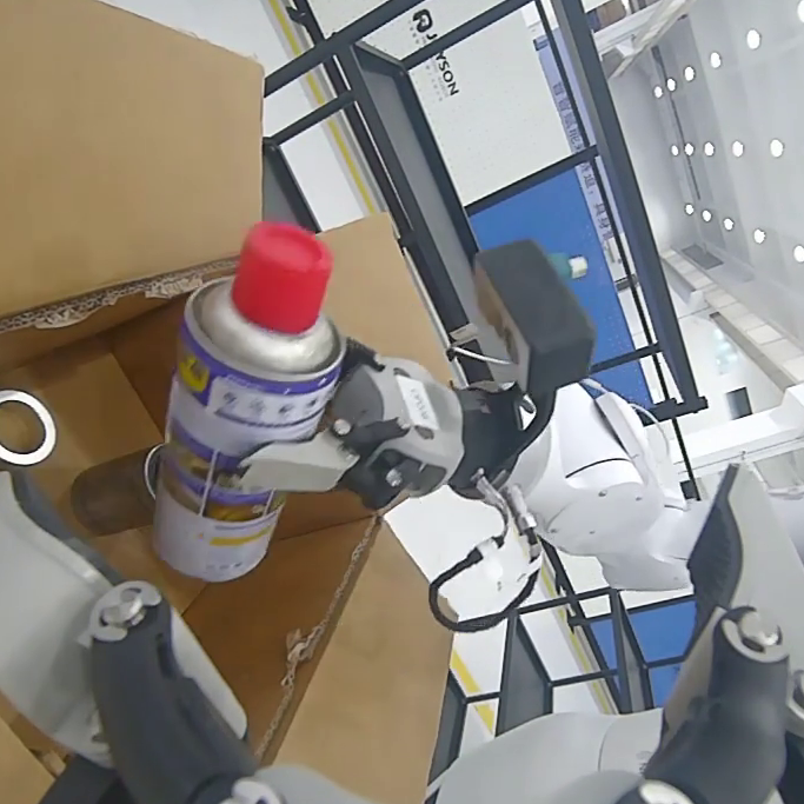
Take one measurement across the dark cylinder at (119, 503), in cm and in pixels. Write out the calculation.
Actual span ~ 5.0 cm
Edges: (110, 460), (125, 531)
Apparent span = sqrt((125 - 110)**2 + (531 - 460)**2) = 73 px
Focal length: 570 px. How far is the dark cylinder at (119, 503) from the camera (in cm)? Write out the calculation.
Depth = focal length * actual span / apparent span = 570 * 5.0 / 73 = 39.0 cm
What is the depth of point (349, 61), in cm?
85.2
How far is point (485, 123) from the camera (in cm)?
274.6
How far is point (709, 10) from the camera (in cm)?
515.8
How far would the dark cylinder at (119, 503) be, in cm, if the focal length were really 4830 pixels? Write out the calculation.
Depth = focal length * actual span / apparent span = 4830 * 5.0 / 73 = 330.8 cm
